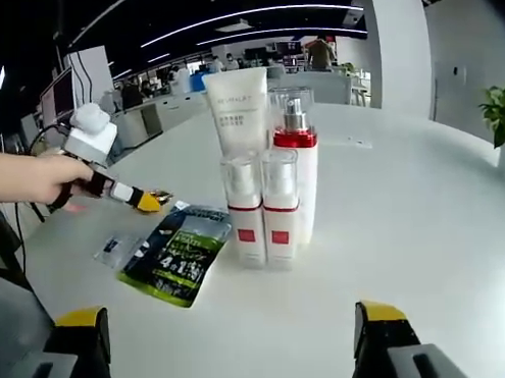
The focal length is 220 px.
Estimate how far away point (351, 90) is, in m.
0.86
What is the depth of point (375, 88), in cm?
183.5
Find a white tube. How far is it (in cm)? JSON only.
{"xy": [236, 92], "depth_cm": 16.6}
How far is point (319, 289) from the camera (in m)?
0.18
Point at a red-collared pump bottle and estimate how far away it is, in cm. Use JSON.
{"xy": [240, 168], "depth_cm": 15.6}
